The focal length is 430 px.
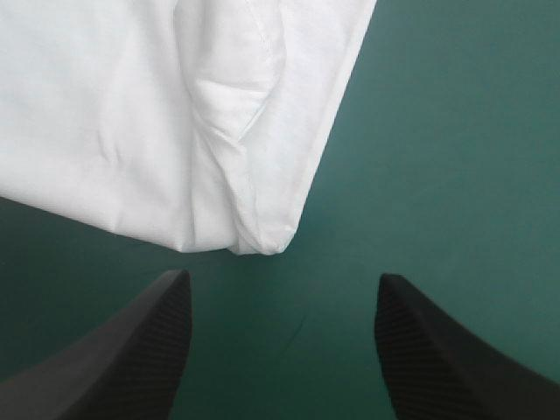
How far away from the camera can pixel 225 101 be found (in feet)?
0.82

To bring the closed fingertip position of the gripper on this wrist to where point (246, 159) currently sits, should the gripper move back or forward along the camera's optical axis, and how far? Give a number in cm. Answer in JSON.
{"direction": "forward", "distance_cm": 12.9}

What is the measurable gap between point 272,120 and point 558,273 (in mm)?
199

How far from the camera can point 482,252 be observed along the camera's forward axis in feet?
0.87

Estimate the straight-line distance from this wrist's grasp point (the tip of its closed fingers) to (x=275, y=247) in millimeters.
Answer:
129

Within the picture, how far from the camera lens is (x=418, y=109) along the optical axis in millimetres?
261

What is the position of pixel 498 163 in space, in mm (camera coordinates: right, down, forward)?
(133, -16, 264)

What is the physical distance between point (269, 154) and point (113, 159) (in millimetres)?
90

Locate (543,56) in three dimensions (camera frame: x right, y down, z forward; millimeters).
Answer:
(161, -81, 265)

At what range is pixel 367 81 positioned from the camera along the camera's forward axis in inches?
10.19

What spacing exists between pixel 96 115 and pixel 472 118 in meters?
0.22

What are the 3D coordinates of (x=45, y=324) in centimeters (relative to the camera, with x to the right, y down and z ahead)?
(-13.6, 7.9, 25.4)

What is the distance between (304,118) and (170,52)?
8.7 centimetres

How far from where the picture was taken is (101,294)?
10.05 inches

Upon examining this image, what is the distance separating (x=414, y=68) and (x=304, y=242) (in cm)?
12.3

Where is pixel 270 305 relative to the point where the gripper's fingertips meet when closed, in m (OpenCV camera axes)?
(-0.006, 0.038, 0.137)

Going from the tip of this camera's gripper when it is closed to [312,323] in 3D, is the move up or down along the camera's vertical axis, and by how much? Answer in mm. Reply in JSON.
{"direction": "down", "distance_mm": 48}

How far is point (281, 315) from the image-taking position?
26.0 cm

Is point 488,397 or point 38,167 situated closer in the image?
point 488,397

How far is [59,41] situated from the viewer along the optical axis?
0.25 metres

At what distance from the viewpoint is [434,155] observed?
10.32 inches

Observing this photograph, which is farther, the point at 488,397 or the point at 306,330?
the point at 306,330

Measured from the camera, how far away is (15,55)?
9.63 inches

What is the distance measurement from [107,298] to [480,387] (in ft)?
0.76
